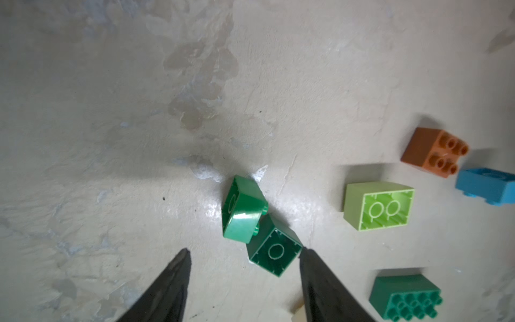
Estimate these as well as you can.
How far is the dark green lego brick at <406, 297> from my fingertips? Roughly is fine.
approximately 20 centimetres
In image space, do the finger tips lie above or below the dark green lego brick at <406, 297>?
above
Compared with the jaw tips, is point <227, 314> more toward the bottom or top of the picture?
bottom
